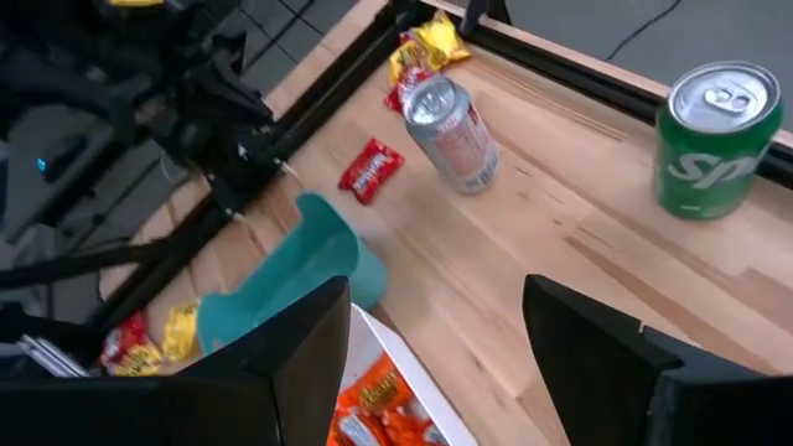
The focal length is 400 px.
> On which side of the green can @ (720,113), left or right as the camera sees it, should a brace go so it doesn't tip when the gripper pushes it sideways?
Right.
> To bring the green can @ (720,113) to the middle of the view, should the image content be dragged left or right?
Left.
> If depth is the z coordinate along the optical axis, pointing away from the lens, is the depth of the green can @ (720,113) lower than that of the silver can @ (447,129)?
Yes.
